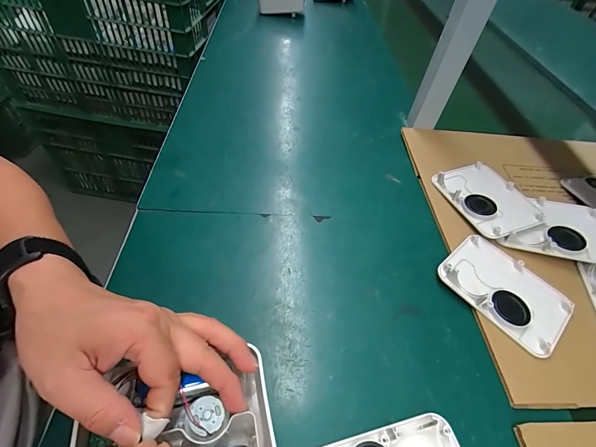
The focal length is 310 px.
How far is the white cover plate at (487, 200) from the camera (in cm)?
43.7
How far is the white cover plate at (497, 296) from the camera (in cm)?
35.0
